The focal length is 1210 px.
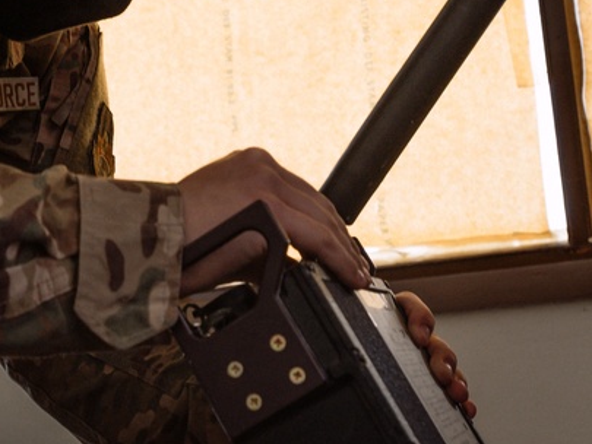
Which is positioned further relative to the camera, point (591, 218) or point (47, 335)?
point (591, 218)

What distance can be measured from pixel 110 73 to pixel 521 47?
2.17 feet

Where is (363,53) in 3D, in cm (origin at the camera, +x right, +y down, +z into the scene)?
(10, -25, 182)

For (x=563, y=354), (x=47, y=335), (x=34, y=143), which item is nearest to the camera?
(x=47, y=335)

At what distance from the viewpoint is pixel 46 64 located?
3.52 ft

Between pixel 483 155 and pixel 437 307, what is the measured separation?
0.23 metres

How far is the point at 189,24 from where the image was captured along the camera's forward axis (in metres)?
1.93

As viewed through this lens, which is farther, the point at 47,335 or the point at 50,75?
the point at 50,75

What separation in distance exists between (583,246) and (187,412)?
35.9 inches

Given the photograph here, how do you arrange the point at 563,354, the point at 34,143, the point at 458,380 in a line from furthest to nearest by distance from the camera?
1. the point at 563,354
2. the point at 34,143
3. the point at 458,380

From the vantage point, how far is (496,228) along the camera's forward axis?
176 cm

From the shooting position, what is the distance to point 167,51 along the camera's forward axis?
1.95 meters

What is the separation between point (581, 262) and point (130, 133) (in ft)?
2.42

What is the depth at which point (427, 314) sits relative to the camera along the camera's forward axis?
33.7 inches

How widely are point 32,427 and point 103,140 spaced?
0.98 m

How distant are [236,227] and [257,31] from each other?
52.4 inches

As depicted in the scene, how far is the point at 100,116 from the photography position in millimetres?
1106

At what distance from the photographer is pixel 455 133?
1770 millimetres

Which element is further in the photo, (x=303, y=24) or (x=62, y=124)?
(x=303, y=24)

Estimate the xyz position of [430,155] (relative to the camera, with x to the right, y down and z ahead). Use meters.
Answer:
(0.19, -0.10, 1.78)

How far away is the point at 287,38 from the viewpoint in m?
1.86

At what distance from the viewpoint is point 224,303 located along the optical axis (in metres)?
0.59

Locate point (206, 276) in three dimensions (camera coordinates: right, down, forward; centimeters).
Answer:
(-4, 3, 59)
